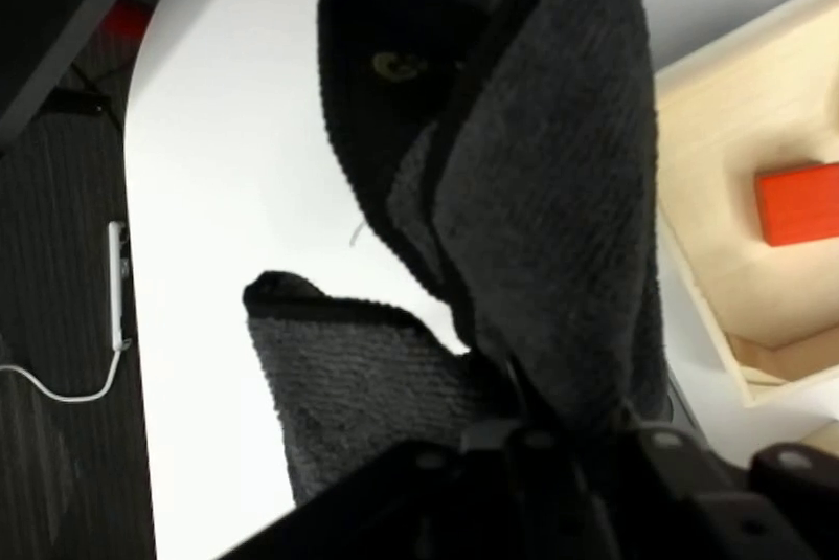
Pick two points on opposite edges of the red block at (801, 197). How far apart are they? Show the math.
True span ~ 3.0 cm
Opposite edges: (797, 168), (808, 241)
Span in the image = sqrt((808 - 797)**2 + (241 - 168)**2) = 74 px
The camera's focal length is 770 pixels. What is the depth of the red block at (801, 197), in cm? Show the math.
Distance from the camera = focal length * true span / span in the image = 770 * 3.0 / 74 = 31.2 cm
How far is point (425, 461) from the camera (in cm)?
11.9
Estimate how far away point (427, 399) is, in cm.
15.2
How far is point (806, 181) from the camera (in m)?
0.304
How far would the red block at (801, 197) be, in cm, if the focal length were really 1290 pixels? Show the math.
Distance from the camera = focal length * true span / span in the image = 1290 * 3.0 / 74 = 52.3 cm
